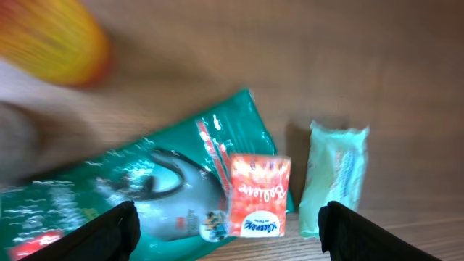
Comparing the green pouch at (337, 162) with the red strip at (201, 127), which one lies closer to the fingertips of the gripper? red strip
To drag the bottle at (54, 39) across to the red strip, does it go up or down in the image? down
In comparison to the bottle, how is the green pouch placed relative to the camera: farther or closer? farther
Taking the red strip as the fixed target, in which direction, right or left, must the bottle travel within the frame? right
